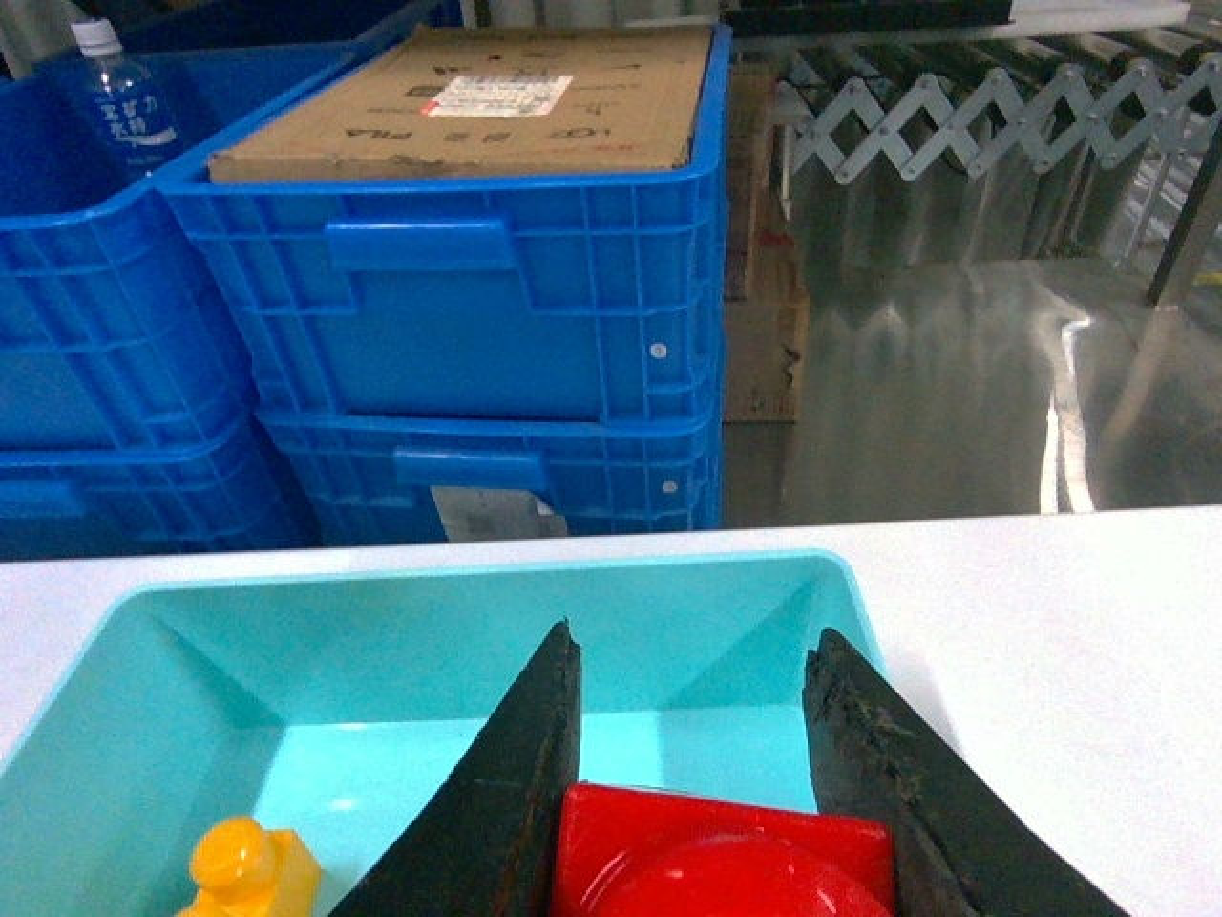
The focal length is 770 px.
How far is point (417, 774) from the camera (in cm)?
36.3
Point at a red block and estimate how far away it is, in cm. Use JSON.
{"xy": [642, 851], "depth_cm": 6.9}
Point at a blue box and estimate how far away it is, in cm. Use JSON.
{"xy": [531, 297], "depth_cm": 44.2}
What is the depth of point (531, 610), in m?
0.34
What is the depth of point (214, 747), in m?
0.38
